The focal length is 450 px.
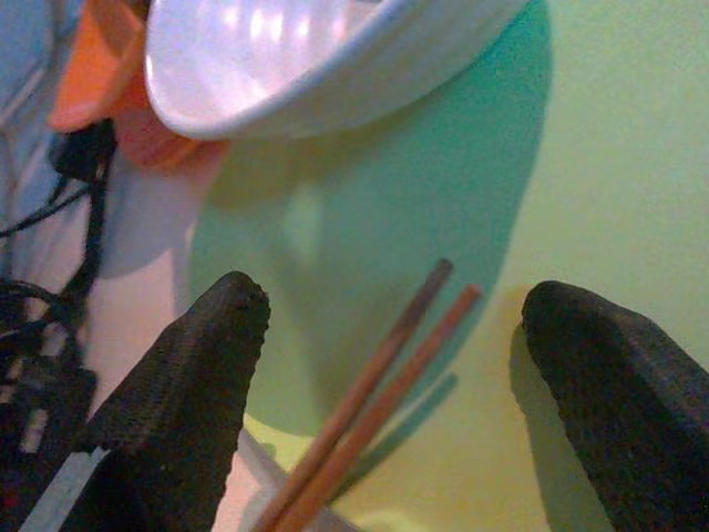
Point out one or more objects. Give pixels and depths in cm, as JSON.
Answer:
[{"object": "wooden chopsticks", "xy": [396, 388], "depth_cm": 11.1}]

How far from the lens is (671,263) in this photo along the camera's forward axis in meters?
0.092

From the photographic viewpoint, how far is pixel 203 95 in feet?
0.477

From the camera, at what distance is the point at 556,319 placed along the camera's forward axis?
87mm

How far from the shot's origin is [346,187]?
153 millimetres

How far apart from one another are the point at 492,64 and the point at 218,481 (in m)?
0.126

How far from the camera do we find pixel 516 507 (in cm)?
9.0

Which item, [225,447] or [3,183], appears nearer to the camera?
[225,447]

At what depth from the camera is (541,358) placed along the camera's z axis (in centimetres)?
9.1

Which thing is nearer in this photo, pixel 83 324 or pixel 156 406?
pixel 156 406

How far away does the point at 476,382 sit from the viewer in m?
0.106

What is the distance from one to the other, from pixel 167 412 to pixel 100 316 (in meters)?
0.277

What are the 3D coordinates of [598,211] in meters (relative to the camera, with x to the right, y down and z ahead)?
(0.057, -0.015, 0.103)

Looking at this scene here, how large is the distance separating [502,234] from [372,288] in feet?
0.135

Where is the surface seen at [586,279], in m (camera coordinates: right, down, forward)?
(0.053, 0.001, 0.101)

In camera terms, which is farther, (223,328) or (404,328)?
(404,328)

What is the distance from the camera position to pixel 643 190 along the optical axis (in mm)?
98

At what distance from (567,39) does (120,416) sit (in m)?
0.132
